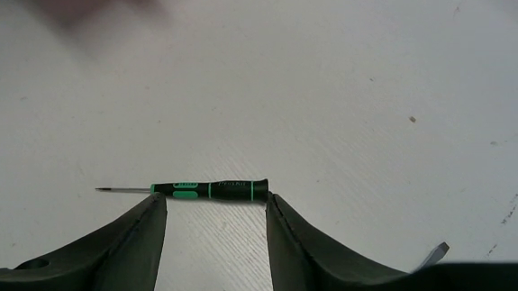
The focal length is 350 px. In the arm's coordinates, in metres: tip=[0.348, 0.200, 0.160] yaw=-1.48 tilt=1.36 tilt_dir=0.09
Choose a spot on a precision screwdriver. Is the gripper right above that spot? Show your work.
Precision screwdriver: pixel (226, 189)
Where the gripper would land: (220, 266)
Gap right in the image ≈ 0.004 m
Gap up in the image ≈ 0.059 m
Image right, in the arm's axes = (cos(yaw), sin(yaw)) = (cos(-1.48), sin(-1.48)) = (0.091, -0.996)
Image up, in the arm's axes = (-sin(yaw), cos(yaw)) = (0.996, 0.091)
Move = gap right × image right + gap up × image up = 0.004 × (0.091, -0.996) + 0.059 × (0.996, 0.091) = (0.059, 0.001) m
Target = tip + move = (0.348, 0.200) + (0.059, 0.001) = (0.407, 0.201) m
Length of the move = √(0.059² + 0.001²) = 0.059 m
Lined up (within 0.02 m)? 0.059 ≥ 0.02, so no
